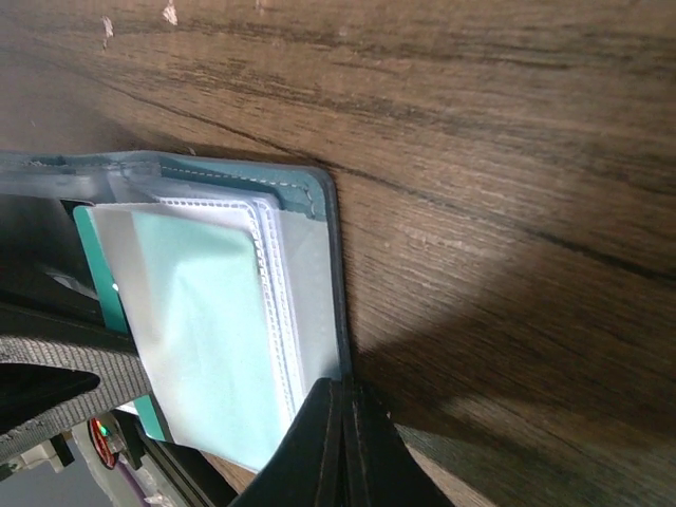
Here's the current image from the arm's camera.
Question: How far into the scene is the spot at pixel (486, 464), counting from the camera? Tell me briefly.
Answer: 7.8 centimetres from the camera.

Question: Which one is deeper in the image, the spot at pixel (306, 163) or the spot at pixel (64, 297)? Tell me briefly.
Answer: I think the spot at pixel (64, 297).

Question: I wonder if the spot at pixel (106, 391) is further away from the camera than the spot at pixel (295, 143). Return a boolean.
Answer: True

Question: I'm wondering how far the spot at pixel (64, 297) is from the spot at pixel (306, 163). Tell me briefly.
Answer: That's roughly 9.1 centimetres.

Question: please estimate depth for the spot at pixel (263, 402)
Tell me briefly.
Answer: Looks like 11.2 centimetres.

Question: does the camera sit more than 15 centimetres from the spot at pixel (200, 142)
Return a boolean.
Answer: False

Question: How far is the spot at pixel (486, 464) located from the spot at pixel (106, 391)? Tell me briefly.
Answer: They're about 10.3 centimetres apart.

